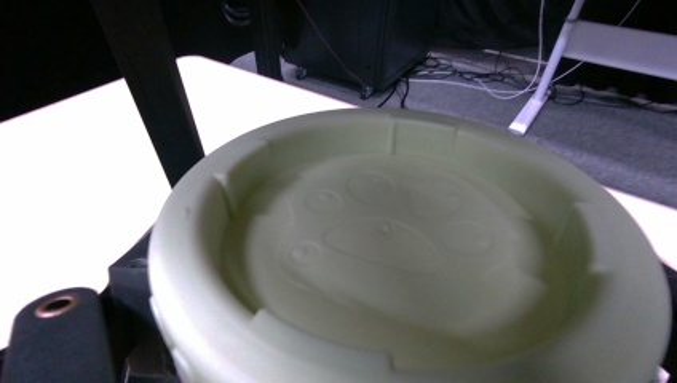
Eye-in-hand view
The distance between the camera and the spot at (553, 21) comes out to 1.56 m.
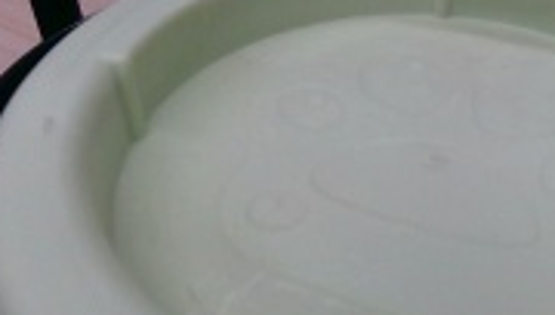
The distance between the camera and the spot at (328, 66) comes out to 0.12 m.
